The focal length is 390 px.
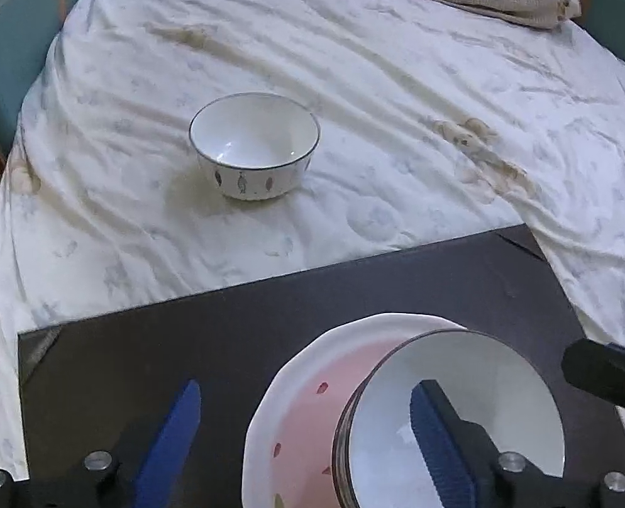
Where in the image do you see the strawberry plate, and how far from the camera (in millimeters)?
(301, 447), 207 millimeters

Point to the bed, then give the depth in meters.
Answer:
[427, 102], 0.448 meters

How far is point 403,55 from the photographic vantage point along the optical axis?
0.499m

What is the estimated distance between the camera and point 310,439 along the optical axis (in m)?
0.213

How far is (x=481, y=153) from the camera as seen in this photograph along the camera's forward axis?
40.8 cm

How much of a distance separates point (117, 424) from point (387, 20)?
680 mm

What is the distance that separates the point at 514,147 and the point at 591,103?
355 millimetres

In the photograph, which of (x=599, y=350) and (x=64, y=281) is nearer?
(x=599, y=350)

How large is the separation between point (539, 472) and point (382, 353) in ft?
0.574

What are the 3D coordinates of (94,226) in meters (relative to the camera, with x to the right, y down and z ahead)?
(-0.193, -0.028, 0.304)

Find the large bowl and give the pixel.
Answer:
[385,442]

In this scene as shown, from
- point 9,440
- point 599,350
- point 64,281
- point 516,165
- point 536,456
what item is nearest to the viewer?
point 599,350

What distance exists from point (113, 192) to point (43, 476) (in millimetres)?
252

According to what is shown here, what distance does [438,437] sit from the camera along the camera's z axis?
3.48 inches

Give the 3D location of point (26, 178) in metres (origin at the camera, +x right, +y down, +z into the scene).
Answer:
(-0.292, -0.085, 0.313)

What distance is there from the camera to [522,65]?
55.9 centimetres

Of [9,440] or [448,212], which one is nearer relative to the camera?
[9,440]

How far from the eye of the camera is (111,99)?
15.20 inches

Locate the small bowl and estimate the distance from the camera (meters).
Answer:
(253, 146), 0.377 meters

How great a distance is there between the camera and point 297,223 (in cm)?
33.3

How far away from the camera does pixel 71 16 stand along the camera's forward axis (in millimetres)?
532
